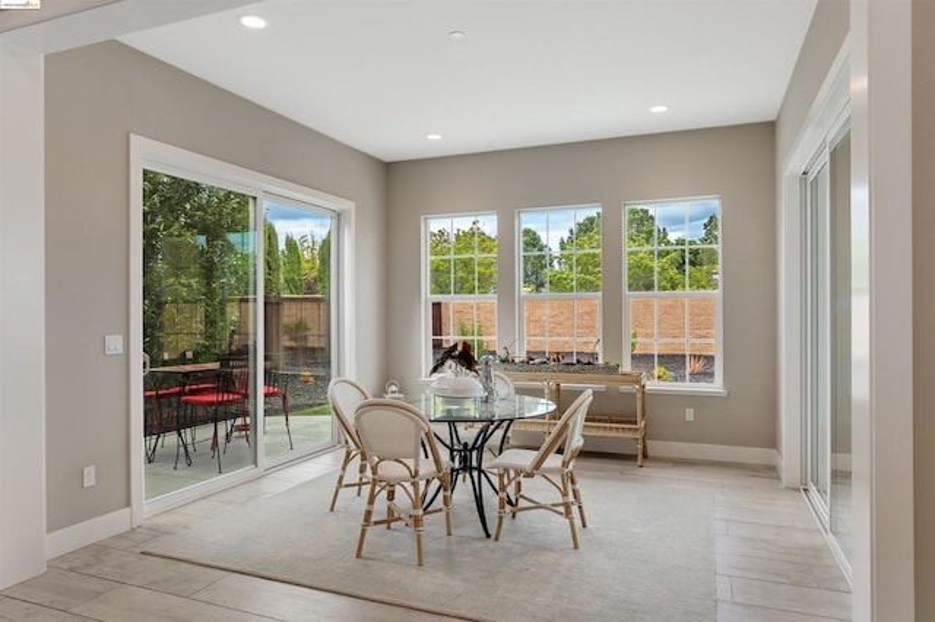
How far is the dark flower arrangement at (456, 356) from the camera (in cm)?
392.8
